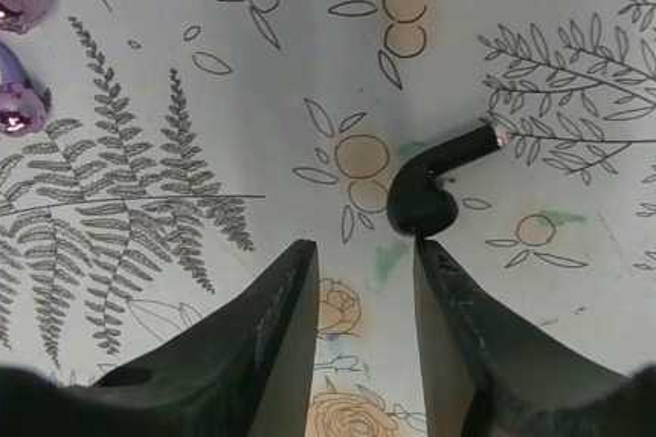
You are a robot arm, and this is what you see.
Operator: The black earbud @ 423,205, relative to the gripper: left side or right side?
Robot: right
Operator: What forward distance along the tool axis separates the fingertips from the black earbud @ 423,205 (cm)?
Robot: 1.0
